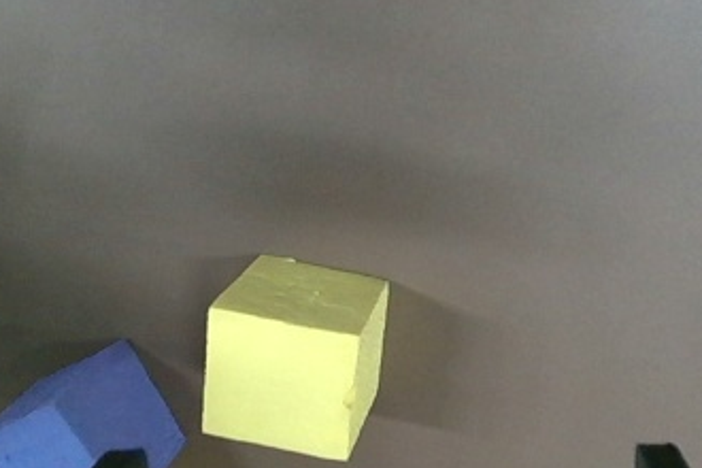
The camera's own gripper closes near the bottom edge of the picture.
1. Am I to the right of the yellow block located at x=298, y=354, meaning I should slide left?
Yes.
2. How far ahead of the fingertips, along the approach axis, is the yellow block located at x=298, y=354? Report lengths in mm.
161 millimeters.
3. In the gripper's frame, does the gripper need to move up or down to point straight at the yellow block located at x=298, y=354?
Down.
